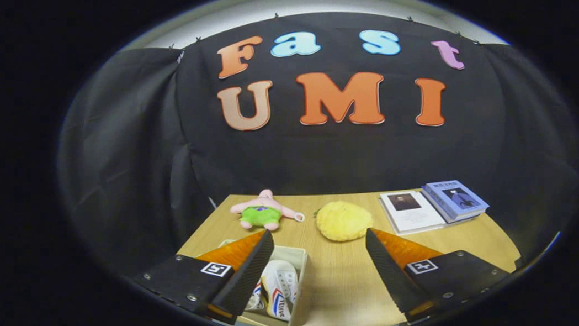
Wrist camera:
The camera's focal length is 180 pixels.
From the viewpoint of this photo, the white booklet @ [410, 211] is 0.532 m away.
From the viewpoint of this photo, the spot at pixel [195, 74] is 0.771 m away.
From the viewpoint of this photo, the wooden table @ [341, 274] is 0.364 m away.
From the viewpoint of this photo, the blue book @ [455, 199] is 0.456 m away.
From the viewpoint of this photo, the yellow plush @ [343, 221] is 0.464 m away.
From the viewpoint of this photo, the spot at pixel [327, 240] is 0.502 m away.
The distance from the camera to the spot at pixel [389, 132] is 0.697 m.
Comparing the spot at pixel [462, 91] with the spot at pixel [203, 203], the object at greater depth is the spot at pixel [203, 203].
